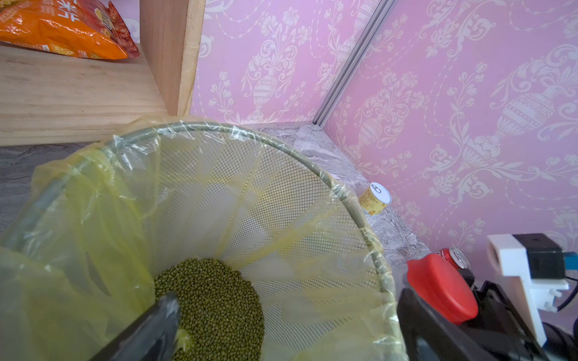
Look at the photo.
Is it the spot at pixel (x=241, y=122) or the spot at pixel (x=50, y=21) that's farther from the camera?
the spot at pixel (x=241, y=122)
Is it the spot at pixel (x=502, y=37) or the spot at pixel (x=122, y=121) that's farther from the camera?
the spot at pixel (x=502, y=37)
The spot at pixel (x=537, y=268) or the spot at pixel (x=378, y=346), which one's closer?
the spot at pixel (x=378, y=346)
Given 300 millimeters, is the spot at pixel (x=219, y=93) nearer the camera than that? Answer yes or no.
no
How far do you reckon the spot at pixel (x=502, y=37) is from the spot at pixel (x=122, y=121) (mm)?
~802 millimeters
